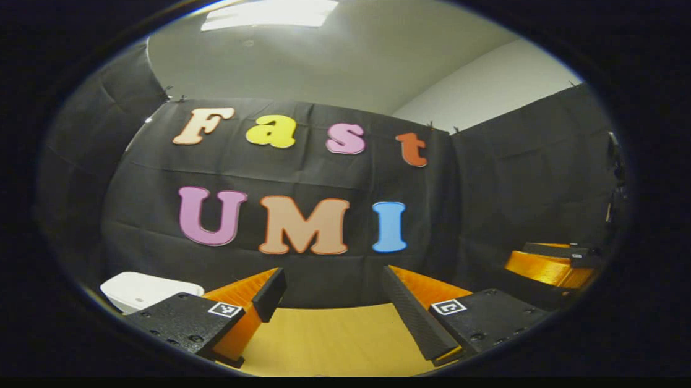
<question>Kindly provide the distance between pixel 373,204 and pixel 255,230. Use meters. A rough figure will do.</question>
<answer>0.49 m</answer>
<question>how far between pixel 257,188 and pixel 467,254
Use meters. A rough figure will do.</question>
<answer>1.01 m</answer>
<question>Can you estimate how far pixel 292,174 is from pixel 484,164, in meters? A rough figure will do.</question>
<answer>0.93 m</answer>
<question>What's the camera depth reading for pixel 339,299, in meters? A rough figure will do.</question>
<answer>0.72 m</answer>
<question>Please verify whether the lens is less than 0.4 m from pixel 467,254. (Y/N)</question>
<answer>N</answer>
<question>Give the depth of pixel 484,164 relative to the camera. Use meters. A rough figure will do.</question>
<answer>0.79 m</answer>
